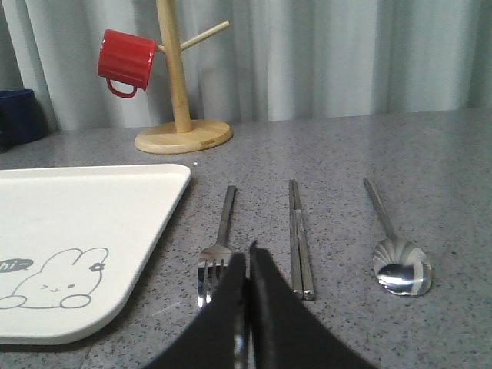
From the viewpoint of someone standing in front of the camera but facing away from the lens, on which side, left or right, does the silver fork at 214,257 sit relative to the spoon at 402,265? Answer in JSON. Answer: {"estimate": "left"}
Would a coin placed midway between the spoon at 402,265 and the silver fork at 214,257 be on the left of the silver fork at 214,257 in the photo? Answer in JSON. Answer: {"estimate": "no"}
